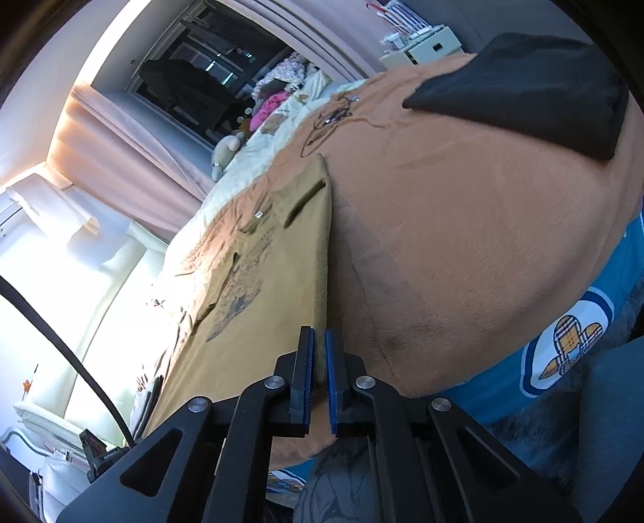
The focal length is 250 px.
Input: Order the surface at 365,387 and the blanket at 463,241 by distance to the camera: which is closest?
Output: The surface at 365,387.
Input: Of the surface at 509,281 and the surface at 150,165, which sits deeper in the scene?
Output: The surface at 150,165.
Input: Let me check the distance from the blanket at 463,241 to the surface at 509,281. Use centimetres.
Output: 4.8 cm.
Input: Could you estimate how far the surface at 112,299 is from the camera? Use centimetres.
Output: 116.0 cm.
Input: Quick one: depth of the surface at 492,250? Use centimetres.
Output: 14.3 cm.
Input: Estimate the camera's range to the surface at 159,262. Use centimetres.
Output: 161.0 cm.
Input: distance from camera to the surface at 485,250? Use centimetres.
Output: 14.8 cm.
